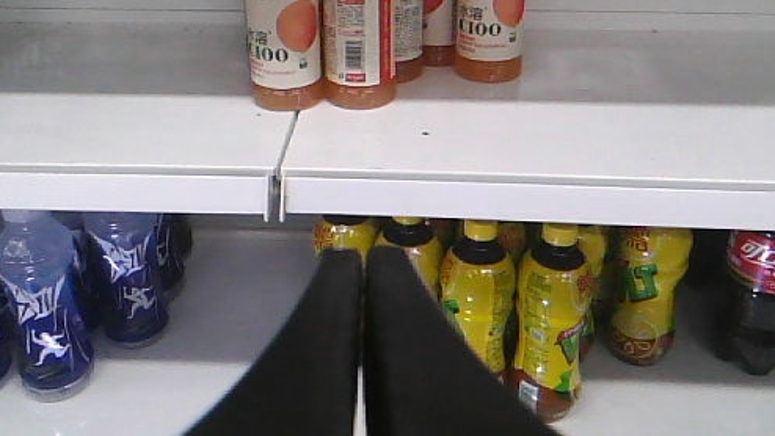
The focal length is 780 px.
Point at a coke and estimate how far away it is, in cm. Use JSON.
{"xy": [772, 264], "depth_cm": 72.7}
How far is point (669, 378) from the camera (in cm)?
77.8
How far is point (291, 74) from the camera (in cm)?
66.4
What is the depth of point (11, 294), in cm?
72.2
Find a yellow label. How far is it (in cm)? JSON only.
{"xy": [553, 295], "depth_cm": 67.8}
